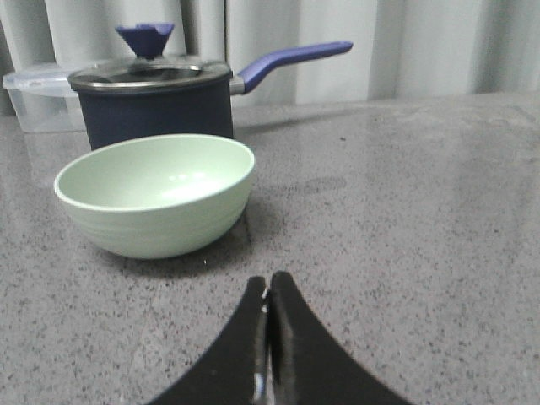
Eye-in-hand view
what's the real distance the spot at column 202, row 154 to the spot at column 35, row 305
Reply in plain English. Looks like 16.4 cm.
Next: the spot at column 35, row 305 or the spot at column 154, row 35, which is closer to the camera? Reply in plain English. The spot at column 35, row 305 is closest.
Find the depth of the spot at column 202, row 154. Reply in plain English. About 34.9 cm.
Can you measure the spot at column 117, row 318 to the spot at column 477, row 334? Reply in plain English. It's about 19.1 cm.
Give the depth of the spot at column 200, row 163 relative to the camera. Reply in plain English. Around 35.1 cm.
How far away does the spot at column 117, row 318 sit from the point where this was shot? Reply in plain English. It's about 23.5 cm away.
